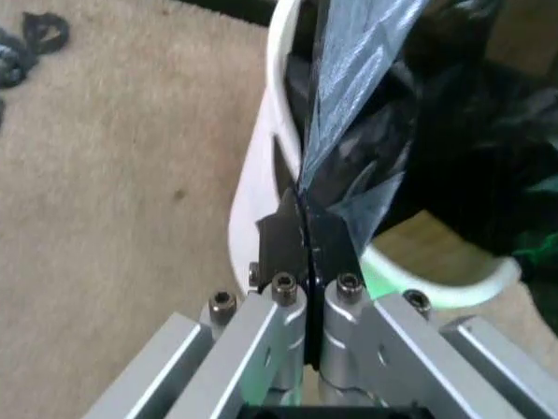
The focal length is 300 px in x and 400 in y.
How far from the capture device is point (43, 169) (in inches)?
15.21

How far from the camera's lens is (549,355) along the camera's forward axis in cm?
61.0

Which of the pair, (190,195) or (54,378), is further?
(190,195)

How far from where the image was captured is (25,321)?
32.9 centimetres

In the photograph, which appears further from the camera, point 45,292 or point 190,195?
point 190,195

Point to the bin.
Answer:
(254, 180)

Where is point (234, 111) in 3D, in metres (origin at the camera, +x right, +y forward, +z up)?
(-0.079, 0.533, 0.129)

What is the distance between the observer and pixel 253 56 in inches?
23.15

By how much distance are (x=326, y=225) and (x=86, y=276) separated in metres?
0.36

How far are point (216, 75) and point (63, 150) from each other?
10.18 inches

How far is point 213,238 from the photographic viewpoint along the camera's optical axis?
44.4cm

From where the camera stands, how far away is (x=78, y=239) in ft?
1.23

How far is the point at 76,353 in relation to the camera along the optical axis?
336 mm

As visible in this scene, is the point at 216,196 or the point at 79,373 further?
the point at 216,196

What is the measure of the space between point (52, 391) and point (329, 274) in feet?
1.19

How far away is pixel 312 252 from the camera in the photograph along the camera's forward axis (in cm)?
10.6

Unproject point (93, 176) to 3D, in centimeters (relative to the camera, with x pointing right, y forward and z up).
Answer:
(-25.4, 40.6, 3.4)

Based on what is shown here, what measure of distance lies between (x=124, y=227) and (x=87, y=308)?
8.6 cm
